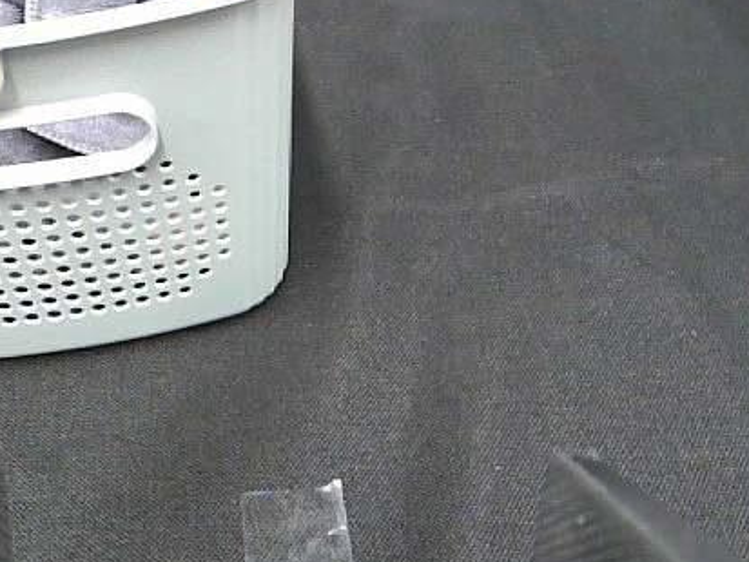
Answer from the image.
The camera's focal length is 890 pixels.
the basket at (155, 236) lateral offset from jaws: Left: 5 cm
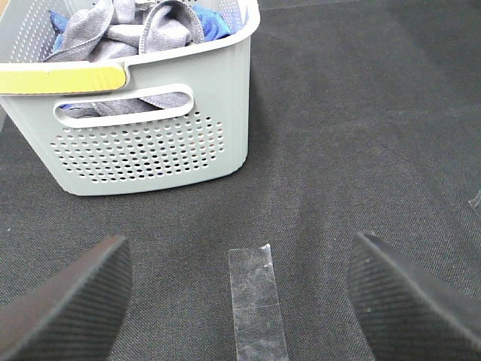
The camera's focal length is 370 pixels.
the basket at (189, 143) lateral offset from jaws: Left: 5 cm
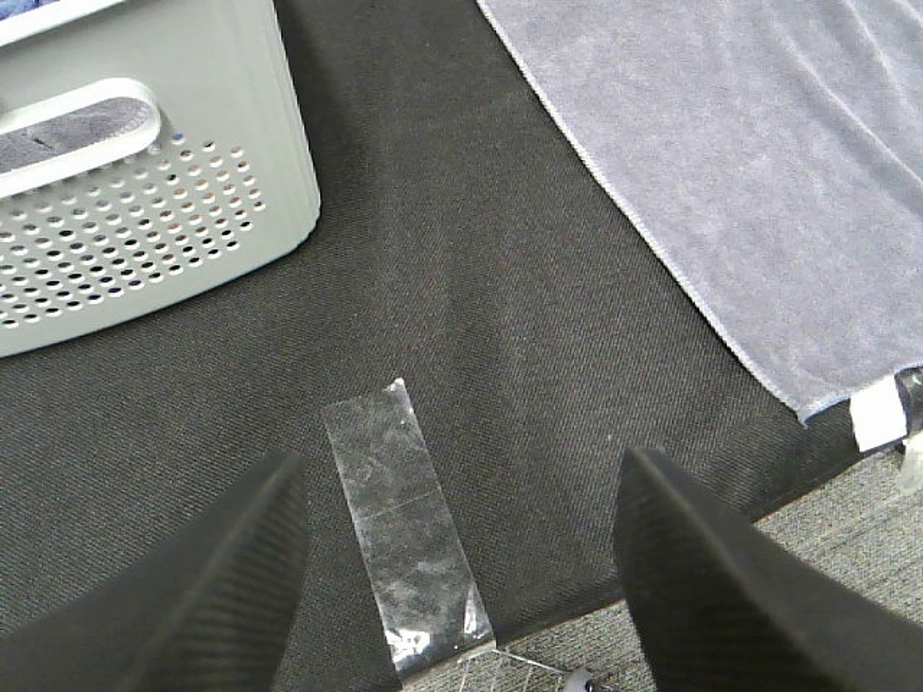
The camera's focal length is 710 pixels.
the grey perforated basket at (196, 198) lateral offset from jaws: Left: 12 cm
